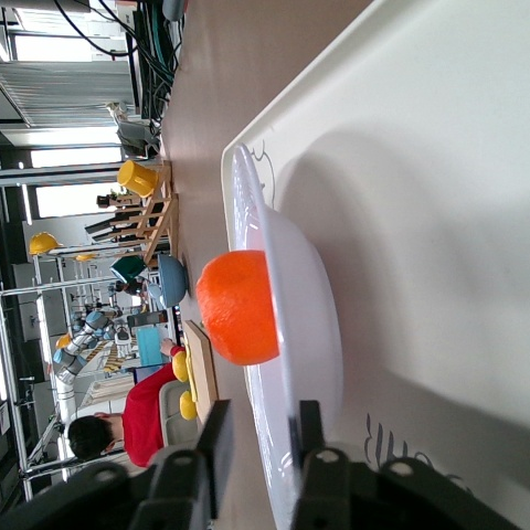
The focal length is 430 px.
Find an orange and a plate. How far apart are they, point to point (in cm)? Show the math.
Orange: at (232, 284), depth ≈ 22.6 cm
Plate: at (306, 372), depth ≈ 17.3 cm
Offset in the image plane ≈ 5.0 cm
Depth offset = 22.6 - 17.3 = 5.3 cm
Distance = √(offset in the image plane² + depth offset²) = √(5.0² + 5.3²) = 7.3 cm
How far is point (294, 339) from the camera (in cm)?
17.3
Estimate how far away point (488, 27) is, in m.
0.12
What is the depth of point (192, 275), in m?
0.92
